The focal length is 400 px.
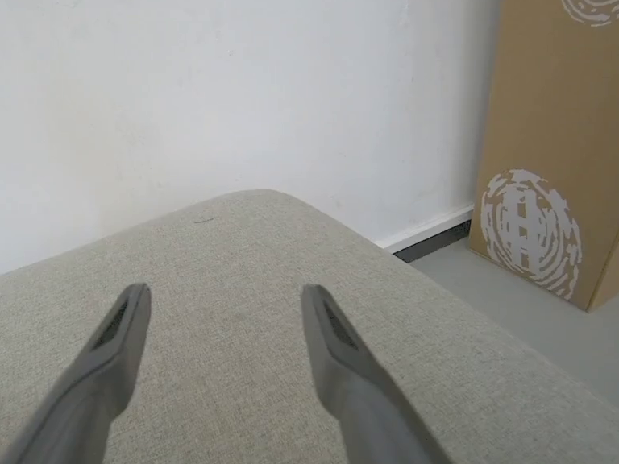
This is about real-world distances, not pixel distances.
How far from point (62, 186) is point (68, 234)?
0.074 m

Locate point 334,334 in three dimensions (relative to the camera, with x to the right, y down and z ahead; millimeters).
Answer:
(5, 23, 93)

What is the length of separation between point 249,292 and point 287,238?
8.9 centimetres

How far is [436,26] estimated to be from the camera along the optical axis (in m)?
0.693

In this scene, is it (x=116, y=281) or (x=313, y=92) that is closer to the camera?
(x=116, y=281)

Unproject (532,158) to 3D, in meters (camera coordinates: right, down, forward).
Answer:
(0.353, -0.118, 0.723)

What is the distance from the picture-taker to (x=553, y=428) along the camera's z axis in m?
0.216

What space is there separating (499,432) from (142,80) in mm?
507

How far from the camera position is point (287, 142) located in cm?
63.9

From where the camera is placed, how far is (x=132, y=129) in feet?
1.661

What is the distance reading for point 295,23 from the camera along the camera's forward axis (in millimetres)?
565

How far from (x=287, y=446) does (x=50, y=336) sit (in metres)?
0.199

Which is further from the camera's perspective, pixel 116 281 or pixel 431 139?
pixel 431 139

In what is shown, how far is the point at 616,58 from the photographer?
571mm

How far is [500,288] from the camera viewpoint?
0.812 metres

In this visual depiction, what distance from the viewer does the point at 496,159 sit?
780 millimetres

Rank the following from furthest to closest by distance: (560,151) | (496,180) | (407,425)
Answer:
(496,180), (560,151), (407,425)

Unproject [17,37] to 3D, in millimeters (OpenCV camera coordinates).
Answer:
(-328, -224, 398)

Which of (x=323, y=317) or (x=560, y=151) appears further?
(x=560, y=151)

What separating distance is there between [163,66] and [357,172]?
37.9 cm

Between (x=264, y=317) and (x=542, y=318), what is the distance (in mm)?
629

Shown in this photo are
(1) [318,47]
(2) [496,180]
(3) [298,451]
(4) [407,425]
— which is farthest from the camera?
(2) [496,180]

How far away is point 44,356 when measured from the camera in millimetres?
251
